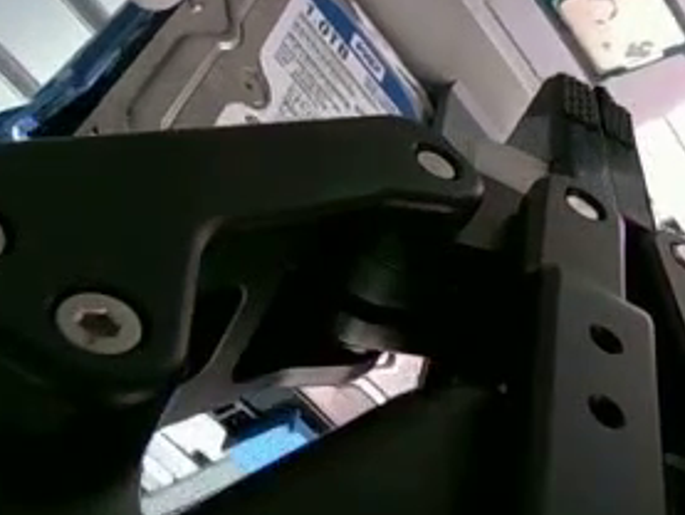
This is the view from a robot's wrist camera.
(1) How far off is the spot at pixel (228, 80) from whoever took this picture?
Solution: approximately 9 inches
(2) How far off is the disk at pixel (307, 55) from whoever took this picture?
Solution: approximately 10 inches
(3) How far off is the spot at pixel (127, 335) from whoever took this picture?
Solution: approximately 3 inches
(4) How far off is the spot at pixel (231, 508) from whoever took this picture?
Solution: approximately 3 inches
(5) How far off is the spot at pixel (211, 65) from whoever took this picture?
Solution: approximately 9 inches
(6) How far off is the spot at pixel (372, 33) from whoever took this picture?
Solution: approximately 12 inches
